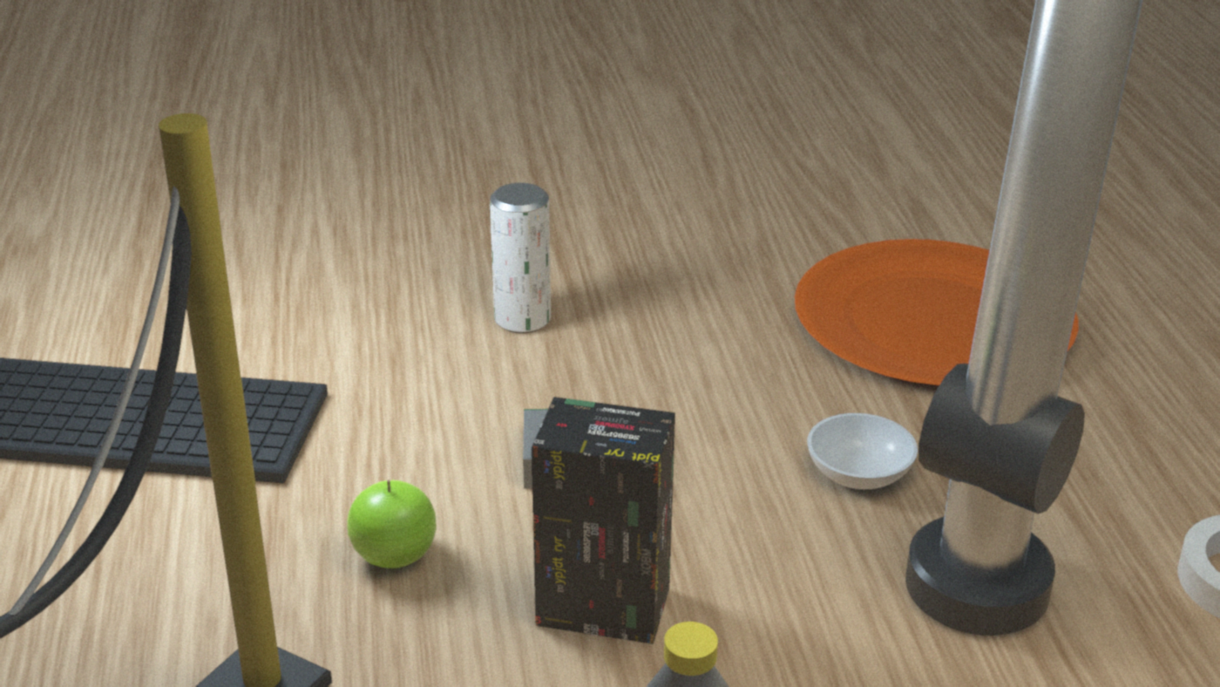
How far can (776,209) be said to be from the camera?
5.832 ft

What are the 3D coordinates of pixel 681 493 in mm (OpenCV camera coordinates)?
(58, 122, 1366)

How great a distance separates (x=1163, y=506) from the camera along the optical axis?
135.7 cm

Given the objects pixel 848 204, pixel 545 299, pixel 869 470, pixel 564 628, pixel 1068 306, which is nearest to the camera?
pixel 1068 306

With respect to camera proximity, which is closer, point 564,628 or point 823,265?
point 564,628

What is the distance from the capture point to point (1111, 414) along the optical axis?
1.46 m

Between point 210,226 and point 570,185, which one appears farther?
point 570,185

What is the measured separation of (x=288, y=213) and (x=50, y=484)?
481mm

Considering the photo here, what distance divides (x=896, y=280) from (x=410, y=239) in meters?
0.49

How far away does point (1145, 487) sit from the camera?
137.7 centimetres

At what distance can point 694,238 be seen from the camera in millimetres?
1724

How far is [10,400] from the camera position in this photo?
144.2cm

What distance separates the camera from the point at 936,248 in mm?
1681

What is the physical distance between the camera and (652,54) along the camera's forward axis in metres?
2.12

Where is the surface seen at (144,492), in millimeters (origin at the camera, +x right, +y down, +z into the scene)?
(-377, 120, 1364)

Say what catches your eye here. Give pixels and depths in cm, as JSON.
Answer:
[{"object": "plate", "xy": [898, 305], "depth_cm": 160.8}, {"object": "bowl", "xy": [862, 450], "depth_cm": 141.0}]

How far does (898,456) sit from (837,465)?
1.97 inches

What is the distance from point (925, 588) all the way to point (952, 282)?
489 millimetres
